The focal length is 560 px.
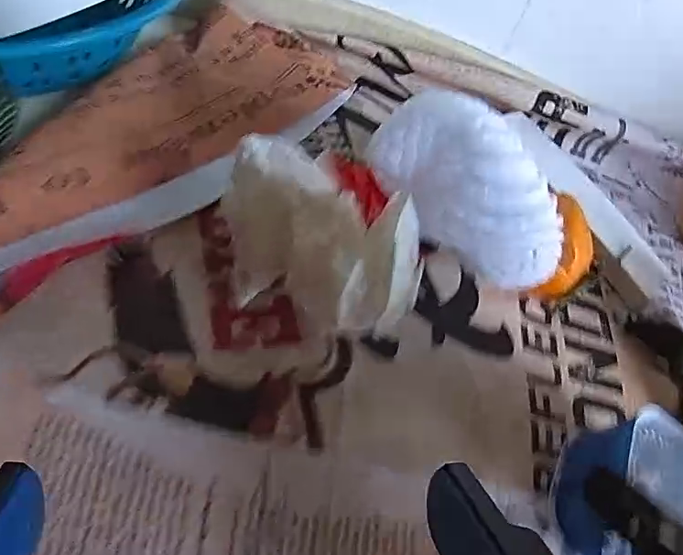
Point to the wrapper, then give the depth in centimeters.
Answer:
[298, 227], 18.4 centimeters

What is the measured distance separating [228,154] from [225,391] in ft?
0.412

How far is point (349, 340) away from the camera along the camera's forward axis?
0.229m

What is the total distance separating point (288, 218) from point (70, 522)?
124 mm

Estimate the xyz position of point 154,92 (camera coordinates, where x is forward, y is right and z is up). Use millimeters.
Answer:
(278, -96, 101)

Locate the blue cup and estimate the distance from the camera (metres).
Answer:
(635,484), 0.187 metres

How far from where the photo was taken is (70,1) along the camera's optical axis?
0.621ft

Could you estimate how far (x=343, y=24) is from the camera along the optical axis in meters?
0.342

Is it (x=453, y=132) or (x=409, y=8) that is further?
(x=409, y=8)

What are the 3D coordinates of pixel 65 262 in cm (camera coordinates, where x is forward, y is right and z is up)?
(20.3, -10.8, 0.7)

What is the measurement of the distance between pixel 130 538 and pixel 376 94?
0.942 ft

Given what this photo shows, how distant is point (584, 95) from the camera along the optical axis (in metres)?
0.365

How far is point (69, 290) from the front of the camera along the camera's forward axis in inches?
7.87

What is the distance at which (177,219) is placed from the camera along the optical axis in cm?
23.7

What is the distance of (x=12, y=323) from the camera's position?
0.600 ft

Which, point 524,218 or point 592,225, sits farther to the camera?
point 592,225

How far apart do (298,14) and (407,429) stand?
26.4 centimetres

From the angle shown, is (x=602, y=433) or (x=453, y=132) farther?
(x=602, y=433)

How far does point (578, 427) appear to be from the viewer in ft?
0.792
